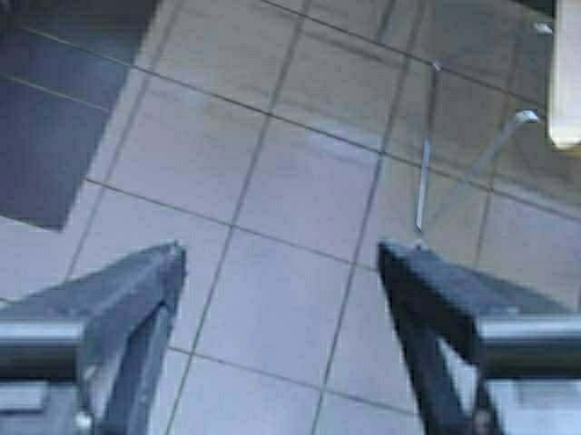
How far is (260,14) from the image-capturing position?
1386 millimetres

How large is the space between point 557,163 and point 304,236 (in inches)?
25.40

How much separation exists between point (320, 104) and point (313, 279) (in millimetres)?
400

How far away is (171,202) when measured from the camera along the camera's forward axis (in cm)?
126.6

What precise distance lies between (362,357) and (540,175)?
2.007 feet

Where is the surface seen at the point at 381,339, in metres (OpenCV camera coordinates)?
(0.195, 0.225, 1.278)

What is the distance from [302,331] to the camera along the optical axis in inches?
49.49

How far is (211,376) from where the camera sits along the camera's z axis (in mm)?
1211

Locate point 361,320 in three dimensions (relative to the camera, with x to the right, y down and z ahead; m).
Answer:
(0.153, 0.185, 1.281)

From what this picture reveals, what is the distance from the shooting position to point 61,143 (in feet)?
4.11

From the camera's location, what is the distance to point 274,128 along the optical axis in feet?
4.39

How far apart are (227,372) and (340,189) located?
463 millimetres

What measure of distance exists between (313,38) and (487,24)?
1.469 feet

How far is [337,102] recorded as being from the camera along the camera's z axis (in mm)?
1374

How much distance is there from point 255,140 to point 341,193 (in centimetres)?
22.3

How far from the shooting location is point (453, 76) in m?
1.44

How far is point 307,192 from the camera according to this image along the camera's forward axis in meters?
1.32

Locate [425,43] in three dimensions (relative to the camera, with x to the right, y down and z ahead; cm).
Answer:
(32.6, -45.9, 144.8)
